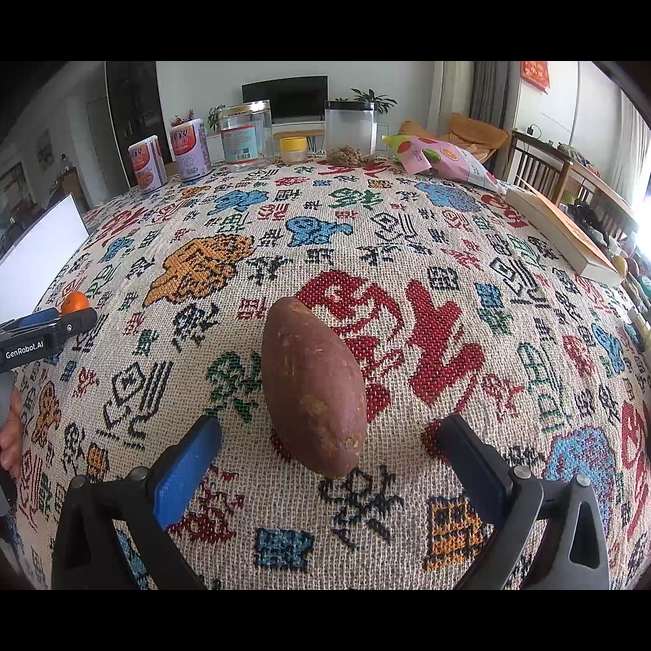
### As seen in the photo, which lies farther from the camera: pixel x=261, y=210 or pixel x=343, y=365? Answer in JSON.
{"answer": "pixel x=261, y=210"}

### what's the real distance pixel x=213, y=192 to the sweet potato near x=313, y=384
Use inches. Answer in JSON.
{"answer_in": 13.5}

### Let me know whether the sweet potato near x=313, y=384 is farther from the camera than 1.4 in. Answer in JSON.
{"answer": true}

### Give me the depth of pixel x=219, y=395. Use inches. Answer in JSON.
{"answer_in": 4.6}

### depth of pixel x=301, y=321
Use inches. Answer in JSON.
{"answer_in": 4.2}

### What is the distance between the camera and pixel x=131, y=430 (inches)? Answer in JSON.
{"answer_in": 4.0}

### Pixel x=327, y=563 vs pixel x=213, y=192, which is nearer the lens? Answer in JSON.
{"answer": "pixel x=327, y=563"}

